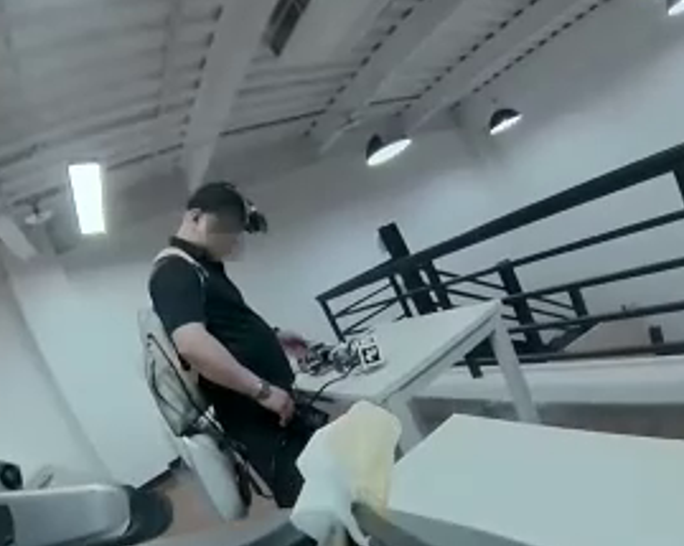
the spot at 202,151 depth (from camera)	131.3 inches.
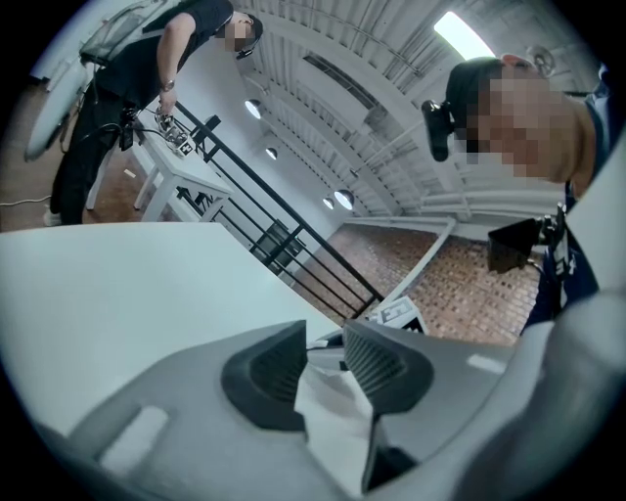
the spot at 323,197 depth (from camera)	206.6 inches.
